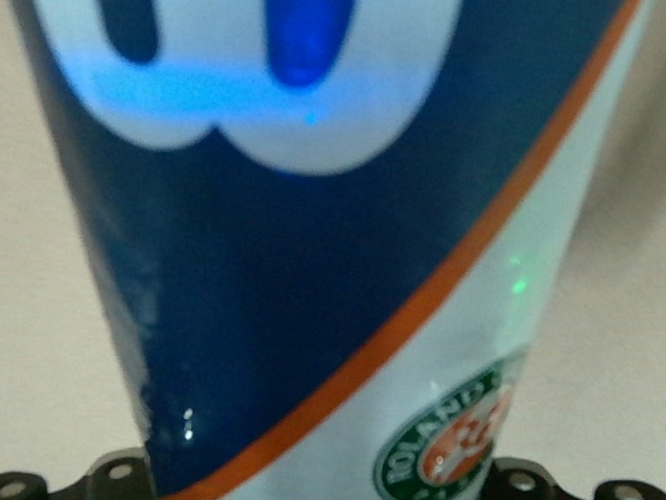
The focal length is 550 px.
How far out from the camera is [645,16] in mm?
101

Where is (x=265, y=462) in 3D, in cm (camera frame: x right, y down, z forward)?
(-0.8, 2.5, 6.7)

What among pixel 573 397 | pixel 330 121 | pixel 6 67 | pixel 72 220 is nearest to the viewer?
pixel 330 121

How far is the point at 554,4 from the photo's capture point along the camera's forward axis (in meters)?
0.064

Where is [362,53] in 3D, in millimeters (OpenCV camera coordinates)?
(3, -18, 50)

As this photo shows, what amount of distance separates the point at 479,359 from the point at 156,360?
0.039 m

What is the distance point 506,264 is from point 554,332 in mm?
96

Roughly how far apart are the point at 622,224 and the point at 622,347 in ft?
0.158

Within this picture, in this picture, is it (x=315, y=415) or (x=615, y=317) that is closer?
(x=315, y=415)

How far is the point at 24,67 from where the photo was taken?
11.5 centimetres

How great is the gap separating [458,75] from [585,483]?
20.6 centimetres

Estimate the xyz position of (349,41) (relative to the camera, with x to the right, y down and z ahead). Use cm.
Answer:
(0.2, -1.9, 5.0)

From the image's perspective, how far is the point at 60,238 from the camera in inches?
5.70

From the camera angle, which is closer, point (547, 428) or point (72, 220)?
point (72, 220)

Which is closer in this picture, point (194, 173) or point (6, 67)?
point (194, 173)

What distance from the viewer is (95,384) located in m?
0.183

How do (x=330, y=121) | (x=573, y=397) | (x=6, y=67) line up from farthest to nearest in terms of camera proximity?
(x=573, y=397)
(x=6, y=67)
(x=330, y=121)

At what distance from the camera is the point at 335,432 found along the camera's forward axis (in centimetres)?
6.2

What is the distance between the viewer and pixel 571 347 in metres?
0.163

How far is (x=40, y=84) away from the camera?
11.7cm

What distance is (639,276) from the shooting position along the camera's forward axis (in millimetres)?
144

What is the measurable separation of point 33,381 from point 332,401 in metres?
0.158
